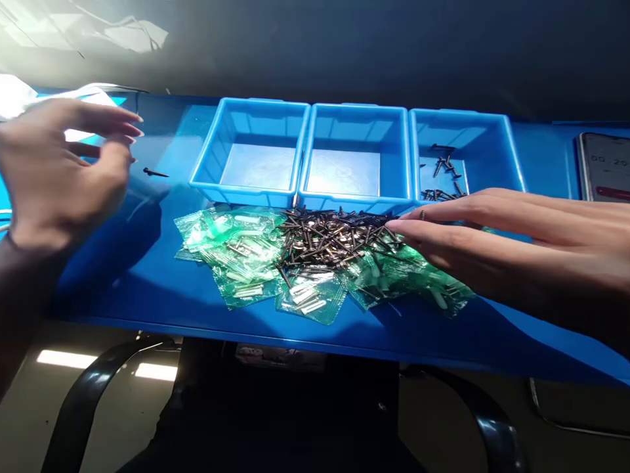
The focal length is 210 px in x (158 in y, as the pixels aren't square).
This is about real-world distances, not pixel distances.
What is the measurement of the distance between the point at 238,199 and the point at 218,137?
85 millimetres

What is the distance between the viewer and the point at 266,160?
0.779 feet

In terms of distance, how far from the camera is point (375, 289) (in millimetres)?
205

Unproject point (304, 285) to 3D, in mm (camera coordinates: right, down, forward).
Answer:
(-11, 61, 197)

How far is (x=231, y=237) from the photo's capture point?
7.55 inches

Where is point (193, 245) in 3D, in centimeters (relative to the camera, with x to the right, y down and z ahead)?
(-11.9, 1.2, 18.7)

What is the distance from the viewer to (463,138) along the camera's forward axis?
0.876 ft

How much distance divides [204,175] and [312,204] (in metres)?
0.115

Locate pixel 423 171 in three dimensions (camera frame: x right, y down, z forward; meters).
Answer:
(0.124, -0.101, 0.262)

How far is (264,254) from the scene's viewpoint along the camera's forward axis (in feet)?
0.645

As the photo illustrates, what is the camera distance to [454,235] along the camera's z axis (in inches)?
4.75

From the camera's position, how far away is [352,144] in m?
0.272

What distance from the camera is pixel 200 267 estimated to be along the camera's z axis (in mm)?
193

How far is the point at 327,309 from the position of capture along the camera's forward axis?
0.195m
